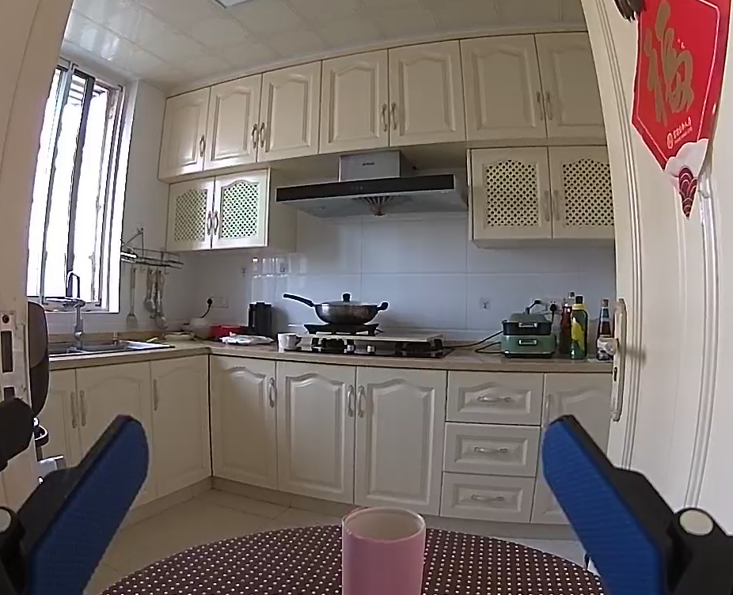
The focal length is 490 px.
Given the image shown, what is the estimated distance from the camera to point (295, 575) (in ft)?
1.591

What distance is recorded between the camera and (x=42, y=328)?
824 millimetres

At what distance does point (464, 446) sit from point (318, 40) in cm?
197.1

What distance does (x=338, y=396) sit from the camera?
2074mm

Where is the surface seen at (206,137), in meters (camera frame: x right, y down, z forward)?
(-0.884, -0.894, 2.535)

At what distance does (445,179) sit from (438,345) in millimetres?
741

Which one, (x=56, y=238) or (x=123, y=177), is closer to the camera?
(x=56, y=238)

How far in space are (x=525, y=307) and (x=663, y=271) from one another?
64.66 inches

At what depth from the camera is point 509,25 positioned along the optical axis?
1947 mm

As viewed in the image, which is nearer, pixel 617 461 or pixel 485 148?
pixel 617 461

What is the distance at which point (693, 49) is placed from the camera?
46.5cm

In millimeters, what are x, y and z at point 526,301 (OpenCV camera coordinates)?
(776, 24, 2291)

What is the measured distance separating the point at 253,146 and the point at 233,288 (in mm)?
876

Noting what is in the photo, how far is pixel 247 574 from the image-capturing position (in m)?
0.478

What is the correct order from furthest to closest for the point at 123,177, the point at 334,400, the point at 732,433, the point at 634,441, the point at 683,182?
the point at 123,177, the point at 334,400, the point at 634,441, the point at 683,182, the point at 732,433

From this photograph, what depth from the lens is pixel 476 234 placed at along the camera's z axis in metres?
2.141

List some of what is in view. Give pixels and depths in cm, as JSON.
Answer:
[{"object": "cup", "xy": [384, 569], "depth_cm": 38.6}]

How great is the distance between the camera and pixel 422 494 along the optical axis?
194.3 cm
